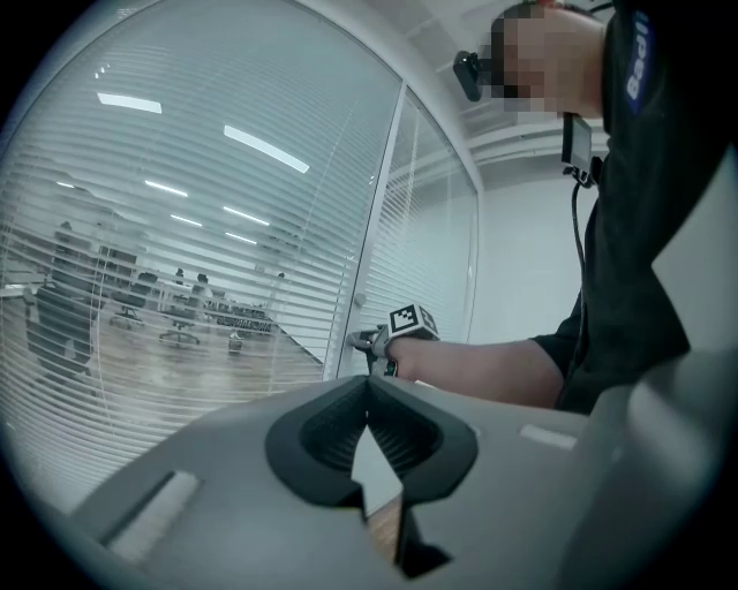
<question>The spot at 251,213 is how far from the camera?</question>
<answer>Around 273 millimeters.</answer>
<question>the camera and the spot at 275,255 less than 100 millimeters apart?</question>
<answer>no</answer>
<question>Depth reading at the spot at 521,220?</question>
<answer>948 millimeters from the camera.</answer>
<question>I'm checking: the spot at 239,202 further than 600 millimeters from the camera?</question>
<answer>no</answer>
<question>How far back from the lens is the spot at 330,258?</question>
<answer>380 millimeters or so.</answer>
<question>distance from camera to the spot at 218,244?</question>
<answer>Roughly 243 millimeters.</answer>
